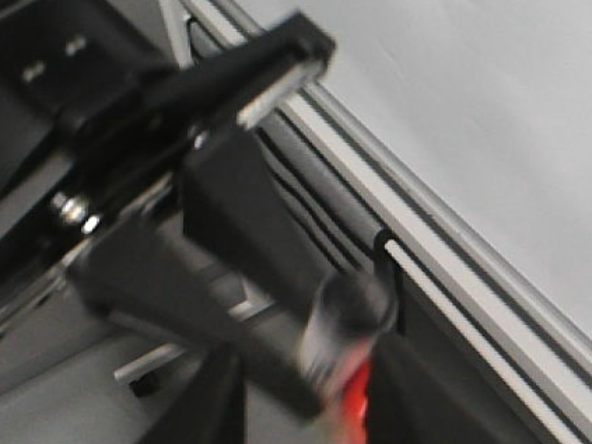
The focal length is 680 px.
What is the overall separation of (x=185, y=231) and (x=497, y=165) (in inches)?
8.41

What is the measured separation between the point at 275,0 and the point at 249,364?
393mm

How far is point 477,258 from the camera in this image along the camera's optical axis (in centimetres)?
40.6

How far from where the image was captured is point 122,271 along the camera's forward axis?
16.6 centimetres

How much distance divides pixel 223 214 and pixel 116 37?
0.176 ft

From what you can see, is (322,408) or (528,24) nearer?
(322,408)

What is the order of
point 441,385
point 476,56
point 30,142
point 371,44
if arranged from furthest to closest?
1. point 371,44
2. point 476,56
3. point 30,142
4. point 441,385

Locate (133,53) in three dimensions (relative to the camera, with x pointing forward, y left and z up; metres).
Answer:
(0.176, 0.042, 0.043)

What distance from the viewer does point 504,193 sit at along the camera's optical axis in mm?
355

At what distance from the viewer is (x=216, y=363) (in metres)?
0.111

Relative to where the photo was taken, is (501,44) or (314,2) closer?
(501,44)

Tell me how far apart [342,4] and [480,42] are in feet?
0.423

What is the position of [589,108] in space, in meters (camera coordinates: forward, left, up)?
(0.273, -0.118, 0.046)

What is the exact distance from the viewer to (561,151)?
0.983ft

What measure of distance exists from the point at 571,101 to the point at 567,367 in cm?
17.9

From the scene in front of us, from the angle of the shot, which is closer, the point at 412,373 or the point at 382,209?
the point at 412,373

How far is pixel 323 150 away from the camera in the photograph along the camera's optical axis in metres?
0.559

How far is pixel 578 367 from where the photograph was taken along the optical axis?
0.387 metres

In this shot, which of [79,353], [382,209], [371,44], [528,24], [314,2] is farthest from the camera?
[79,353]

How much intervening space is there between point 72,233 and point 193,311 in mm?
37

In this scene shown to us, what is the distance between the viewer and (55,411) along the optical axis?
1349 mm

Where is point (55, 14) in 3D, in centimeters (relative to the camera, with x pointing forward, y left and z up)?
(17.4, 6.1, 5.2)

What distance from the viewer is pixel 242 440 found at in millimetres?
124
